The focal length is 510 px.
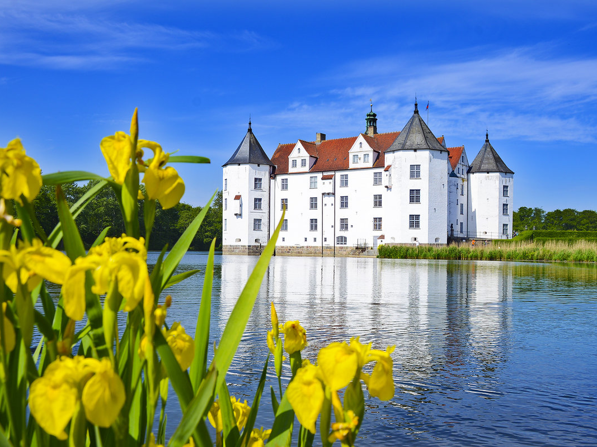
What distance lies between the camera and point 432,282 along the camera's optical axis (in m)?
11.6

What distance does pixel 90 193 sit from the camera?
1.06 m

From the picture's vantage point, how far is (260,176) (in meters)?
43.2

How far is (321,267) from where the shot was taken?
19655 millimetres

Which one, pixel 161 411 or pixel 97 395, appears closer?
pixel 97 395

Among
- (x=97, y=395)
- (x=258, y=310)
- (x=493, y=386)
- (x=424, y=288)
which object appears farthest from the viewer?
(x=424, y=288)

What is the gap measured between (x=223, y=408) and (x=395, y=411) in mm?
2024

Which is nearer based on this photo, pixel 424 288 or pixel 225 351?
pixel 225 351

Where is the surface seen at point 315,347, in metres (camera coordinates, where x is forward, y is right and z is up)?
(4.22, 0.15, -1.03)

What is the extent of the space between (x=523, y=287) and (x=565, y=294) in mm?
1418

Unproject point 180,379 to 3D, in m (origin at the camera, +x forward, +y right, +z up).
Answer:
(0.74, -0.17, -0.23)

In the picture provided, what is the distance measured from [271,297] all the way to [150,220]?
24.1ft

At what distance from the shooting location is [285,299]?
25.9ft

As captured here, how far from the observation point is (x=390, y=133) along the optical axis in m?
41.8

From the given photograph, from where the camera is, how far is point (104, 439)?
0.81 m

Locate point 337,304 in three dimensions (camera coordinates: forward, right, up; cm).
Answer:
(740, 57, -119)

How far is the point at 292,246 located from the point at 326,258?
33.9 ft

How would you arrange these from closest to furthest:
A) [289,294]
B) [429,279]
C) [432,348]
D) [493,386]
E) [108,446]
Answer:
[108,446]
[493,386]
[432,348]
[289,294]
[429,279]

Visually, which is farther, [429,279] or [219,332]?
[429,279]

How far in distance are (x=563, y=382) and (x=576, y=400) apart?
39 centimetres

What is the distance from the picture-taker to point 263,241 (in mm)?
43061

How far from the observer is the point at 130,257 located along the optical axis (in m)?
0.62

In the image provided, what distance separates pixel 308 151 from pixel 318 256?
31.0 ft
